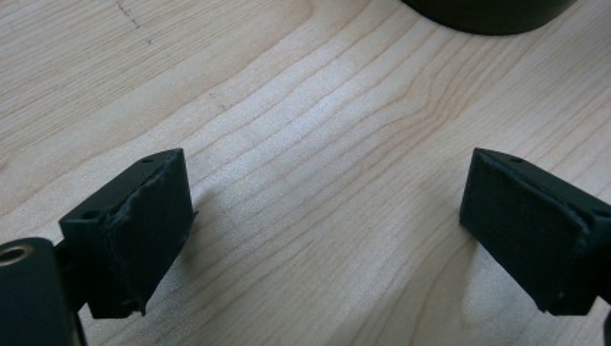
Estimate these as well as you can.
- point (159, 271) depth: 0.071 metres
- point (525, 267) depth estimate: 0.067 metres
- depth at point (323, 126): 0.111 metres
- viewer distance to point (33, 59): 0.122 metres
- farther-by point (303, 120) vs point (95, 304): 0.051 metres
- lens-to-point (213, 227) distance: 0.097 metres
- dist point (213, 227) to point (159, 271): 0.027 metres
